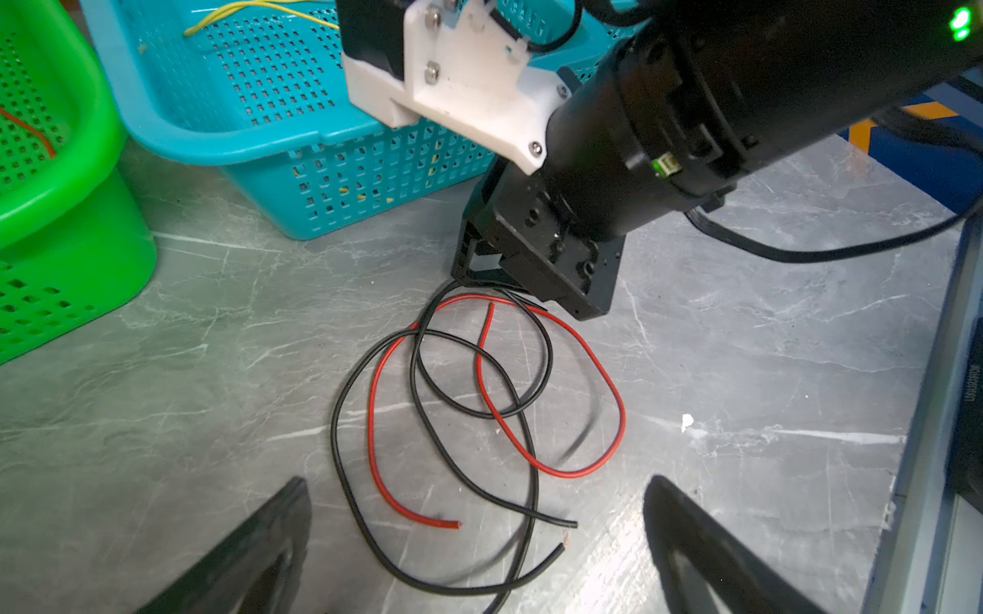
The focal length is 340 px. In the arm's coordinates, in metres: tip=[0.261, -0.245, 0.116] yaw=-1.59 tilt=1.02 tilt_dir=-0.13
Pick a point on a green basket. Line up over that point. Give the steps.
Green basket: at (77, 244)
Where the gripper would land: (448, 507)
Error right in the image ≈ -0.174 m
Error up in the image ≈ 0.093 m
Image right, in the arm's axes = (cos(yaw), sin(yaw)) = (cos(-1.59), sin(-1.59)) = (-0.019, -1.000)
Image up, in the arm's axes = (-sin(yaw), cos(yaw)) = (1.000, -0.019)
Move = error right · image right + error up · image up = -0.174 · (-0.019, -1.000) + 0.093 · (1.000, -0.019) = (0.096, 0.172) m
Goal = tip + move = (0.261, -0.245) + (0.096, 0.172) = (0.357, -0.073) m
Length of the move = √(0.096² + 0.172²) = 0.197 m
Already lined up (within 0.02 m)? 0.197 ≥ 0.02, so no
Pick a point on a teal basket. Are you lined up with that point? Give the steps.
Teal basket: at (233, 99)
Where the gripper would land: (448, 507)
Error right in the image ≈ -0.193 m
Error up in the image ≈ 0.277 m
Image right, in the arm's axes = (cos(yaw), sin(yaw)) = (cos(-1.59), sin(-1.59)) = (-0.019, -1.000)
Image up, in the arm's axes = (-sin(yaw), cos(yaw)) = (1.000, -0.019)
Move = error right · image right + error up · image up = -0.193 · (-0.019, -1.000) + 0.277 · (1.000, -0.019) = (0.281, 0.188) m
Goal = tip + move = (0.261, -0.245) + (0.281, 0.188) = (0.542, -0.057) m
Length of the move = √(0.281² + 0.188²) = 0.338 m
Lined up (within 0.02 m)? 0.338 ≥ 0.02, so no
